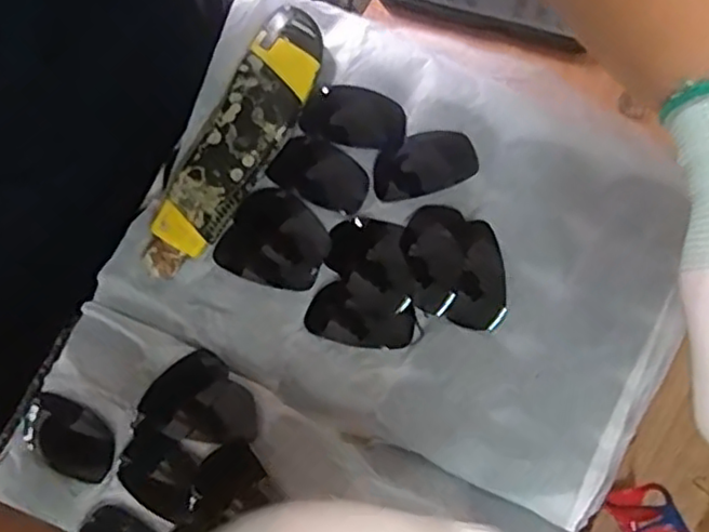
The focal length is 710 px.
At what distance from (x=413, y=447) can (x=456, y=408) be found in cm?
2.9

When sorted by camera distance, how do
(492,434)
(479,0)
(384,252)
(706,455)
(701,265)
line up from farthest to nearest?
(479,0)
(706,455)
(384,252)
(492,434)
(701,265)

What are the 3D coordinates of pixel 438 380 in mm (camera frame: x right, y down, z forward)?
(42, 58, 359)

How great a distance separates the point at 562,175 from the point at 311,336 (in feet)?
0.512

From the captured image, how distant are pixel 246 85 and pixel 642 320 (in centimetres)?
23.5

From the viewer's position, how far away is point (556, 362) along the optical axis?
0.354 metres

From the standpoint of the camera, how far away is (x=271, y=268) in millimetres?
396

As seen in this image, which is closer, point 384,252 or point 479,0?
point 384,252

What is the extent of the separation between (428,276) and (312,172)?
89 millimetres

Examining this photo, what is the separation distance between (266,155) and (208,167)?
3.1cm

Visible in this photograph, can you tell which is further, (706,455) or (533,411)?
(706,455)

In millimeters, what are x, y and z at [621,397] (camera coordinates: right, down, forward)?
(129, 63, 343)

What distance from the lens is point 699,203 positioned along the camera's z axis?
244 mm

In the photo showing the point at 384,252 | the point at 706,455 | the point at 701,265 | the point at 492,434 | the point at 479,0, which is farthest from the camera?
the point at 479,0

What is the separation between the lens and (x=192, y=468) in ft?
1.245

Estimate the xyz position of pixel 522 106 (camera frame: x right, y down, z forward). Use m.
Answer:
(0.092, -0.087, 0.388)

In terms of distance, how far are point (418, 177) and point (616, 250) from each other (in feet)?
0.372

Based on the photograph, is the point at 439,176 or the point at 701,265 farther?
the point at 439,176

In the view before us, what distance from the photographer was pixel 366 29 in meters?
0.391

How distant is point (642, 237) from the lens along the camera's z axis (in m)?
0.364

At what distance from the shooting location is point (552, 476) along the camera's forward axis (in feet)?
1.115

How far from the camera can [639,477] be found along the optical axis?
0.461 metres

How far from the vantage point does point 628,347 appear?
0.352 metres
